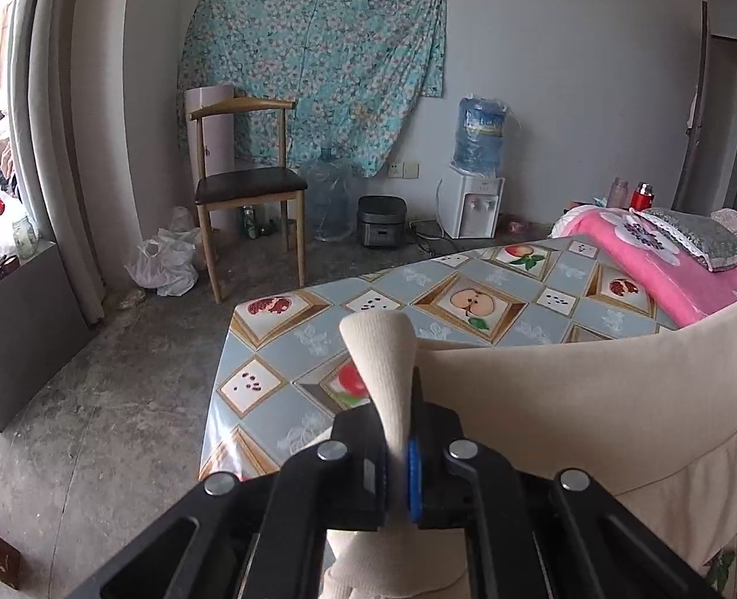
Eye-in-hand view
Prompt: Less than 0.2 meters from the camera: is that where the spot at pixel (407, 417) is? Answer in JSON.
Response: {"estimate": true}

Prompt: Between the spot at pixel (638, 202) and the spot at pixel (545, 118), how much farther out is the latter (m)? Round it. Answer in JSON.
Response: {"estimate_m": 0.8}

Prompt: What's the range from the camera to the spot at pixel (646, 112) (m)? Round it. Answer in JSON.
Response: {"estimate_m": 1.6}

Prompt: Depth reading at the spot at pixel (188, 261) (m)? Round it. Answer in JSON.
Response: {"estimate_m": 1.3}

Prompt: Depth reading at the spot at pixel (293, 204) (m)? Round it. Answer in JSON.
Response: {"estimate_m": 1.8}

